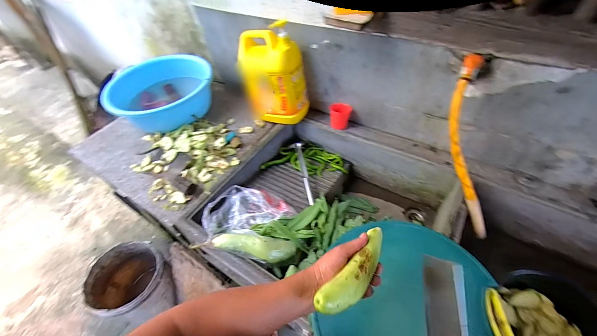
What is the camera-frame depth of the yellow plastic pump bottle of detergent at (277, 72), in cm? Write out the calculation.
Edges: (260, 29), (288, 124)
Real span parallel to the image plane ≈ 32.8 cm
Span in pixels = √((288 − 260)² + (124 − 29)²) = 99 px
Focal length ≈ 260 px
Depth = focal length × real span / span in pixels = 260 × 32.8 / 99 = 86.1 cm
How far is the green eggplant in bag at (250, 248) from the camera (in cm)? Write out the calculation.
Edges: (192, 247), (296, 252)
Real span parallel to the image plane ≈ 24.7 cm
Span in pixels = √((296 − 192)² + (252 − 247)²) = 104 px
Depth = focal length × real span / span in pixels = 260 × 24.7 / 104 = 61.8 cm
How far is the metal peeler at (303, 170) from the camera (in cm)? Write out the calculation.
Edges: (294, 143), (314, 203)
Real span parallel to the image plane ≈ 20.2 cm
Span in pixels = √((314 − 294)² + (203 − 143)²) = 63 px
Depth = focal length × real span / span in pixels = 260 × 20.2 / 63 = 83.4 cm
